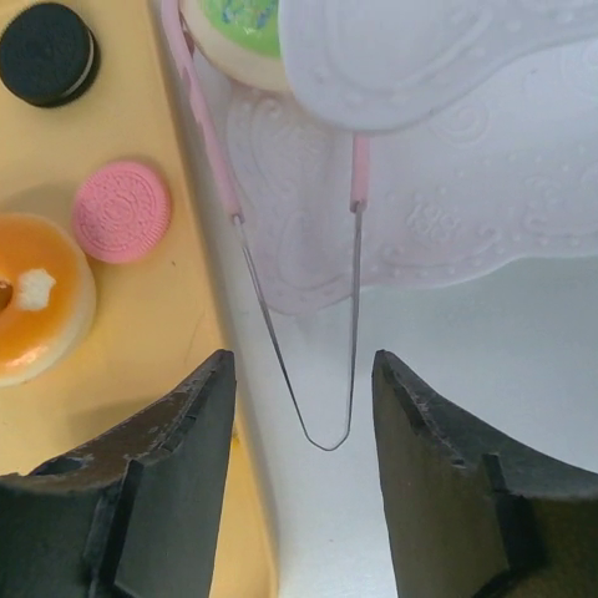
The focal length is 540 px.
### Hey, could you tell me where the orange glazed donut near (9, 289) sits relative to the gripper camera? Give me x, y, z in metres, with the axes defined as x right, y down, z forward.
(-0.119, -0.004, 0.211)

